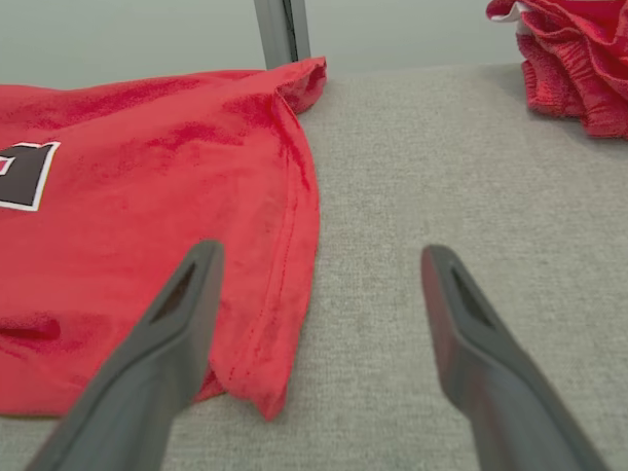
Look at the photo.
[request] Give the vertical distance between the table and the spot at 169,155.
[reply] 1.6 cm
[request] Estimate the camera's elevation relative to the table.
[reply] 14.9 cm
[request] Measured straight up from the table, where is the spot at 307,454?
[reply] 0.0 cm
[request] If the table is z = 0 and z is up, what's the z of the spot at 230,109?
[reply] 1.9 cm
